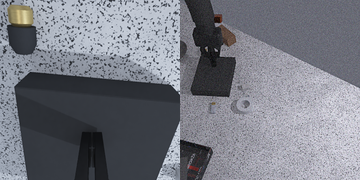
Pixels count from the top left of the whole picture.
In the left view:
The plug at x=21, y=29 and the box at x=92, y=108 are 3 inches apart.
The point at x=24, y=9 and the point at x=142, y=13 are 3 inches apart.
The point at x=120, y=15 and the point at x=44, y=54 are 3 inches apart.
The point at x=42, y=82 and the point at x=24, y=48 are 1 inch apart.
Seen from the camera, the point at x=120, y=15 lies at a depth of 5 inches.
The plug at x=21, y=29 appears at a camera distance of 5 inches.
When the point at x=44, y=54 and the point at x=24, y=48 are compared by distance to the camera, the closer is the point at x=24, y=48.
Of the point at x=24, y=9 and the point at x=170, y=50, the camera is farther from the point at x=170, y=50.
